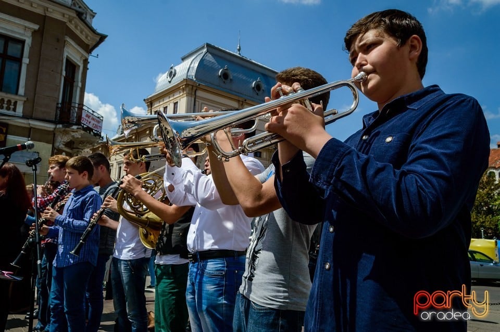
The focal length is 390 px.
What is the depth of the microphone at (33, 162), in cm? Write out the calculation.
Edges: (25, 164), (41, 159)
True span across the line of sight ≈ 21.3 cm
Span in pixels = √((41 − 25)² + (164 − 159)²) = 17 px
Depth = focal length × true span ÷ span in pixels = 390 × 21.3 ÷ 17 = 488.6 cm
